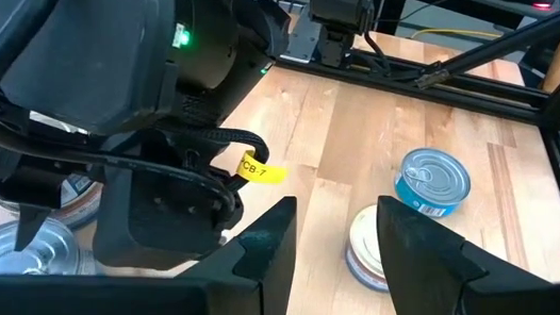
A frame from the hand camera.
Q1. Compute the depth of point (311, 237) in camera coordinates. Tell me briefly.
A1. Point (311, 237) sits about 38.2 centimetres away.

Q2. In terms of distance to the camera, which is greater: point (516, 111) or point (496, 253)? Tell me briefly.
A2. Point (516, 111) lies farther out.

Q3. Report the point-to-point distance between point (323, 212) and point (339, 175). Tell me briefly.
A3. The distance is about 6.1 centimetres.

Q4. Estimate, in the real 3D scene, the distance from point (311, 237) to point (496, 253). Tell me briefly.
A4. Roughly 21.4 centimetres.

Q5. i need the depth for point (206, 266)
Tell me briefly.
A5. Roughly 6.4 centimetres.

